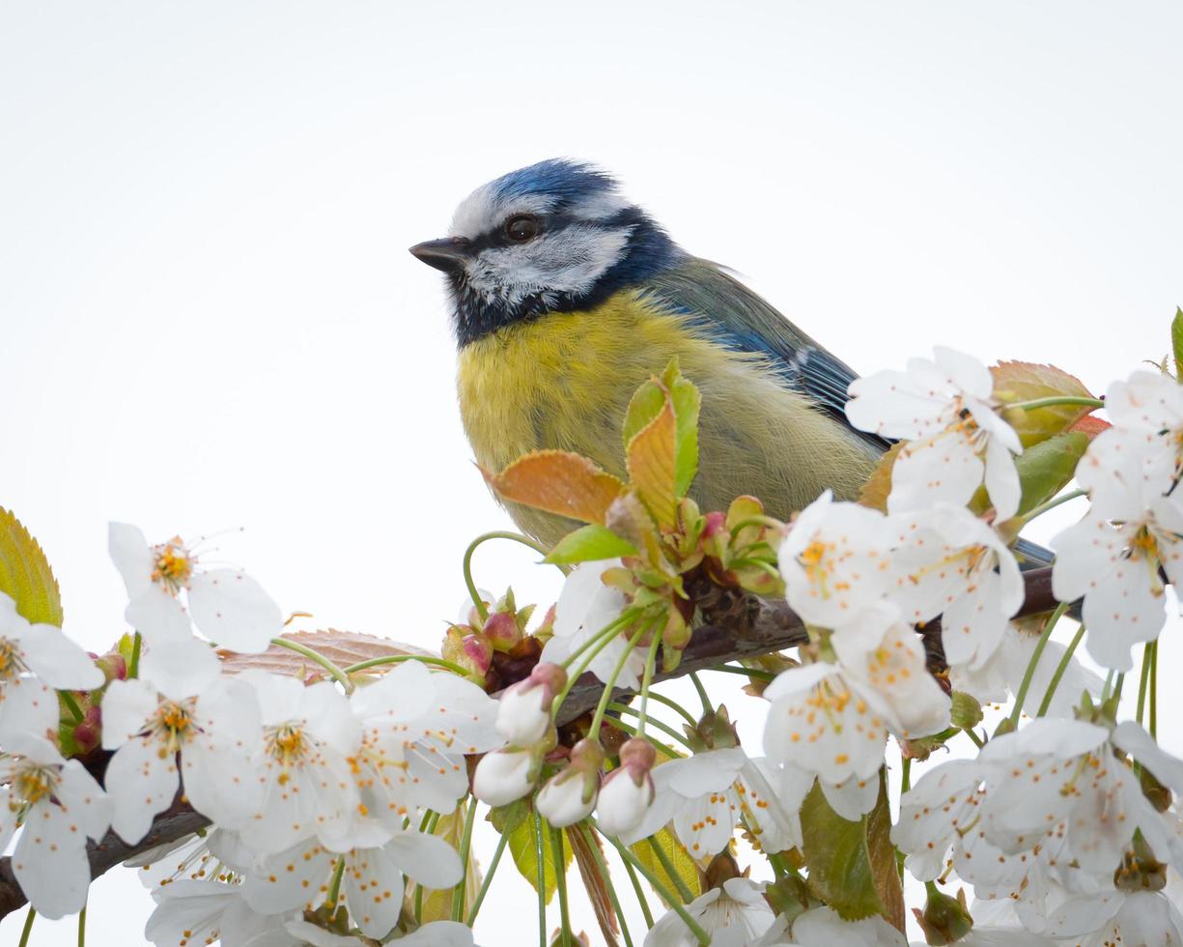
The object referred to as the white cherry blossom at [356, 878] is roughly 26 mm long.
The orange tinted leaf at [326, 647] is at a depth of 254 mm.
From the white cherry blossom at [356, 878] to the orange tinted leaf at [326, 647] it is 33 mm.
